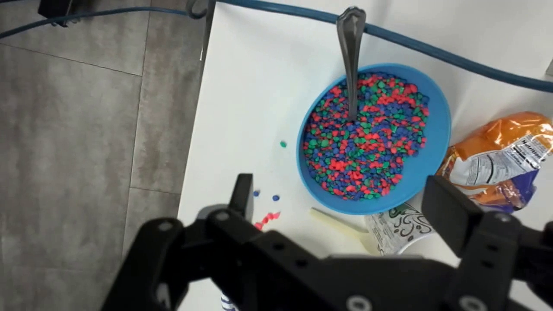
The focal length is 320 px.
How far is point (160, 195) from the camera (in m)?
1.360
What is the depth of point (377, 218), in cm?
41.0
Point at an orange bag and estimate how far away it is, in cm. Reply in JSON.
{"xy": [496, 159], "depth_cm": 39.1}
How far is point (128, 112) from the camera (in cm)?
120.3
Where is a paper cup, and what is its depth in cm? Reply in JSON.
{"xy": [397, 224], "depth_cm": 37.5}
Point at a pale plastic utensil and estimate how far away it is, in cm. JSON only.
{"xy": [337, 222], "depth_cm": 45.2}
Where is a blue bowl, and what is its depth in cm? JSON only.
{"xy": [432, 151], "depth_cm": 37.8}
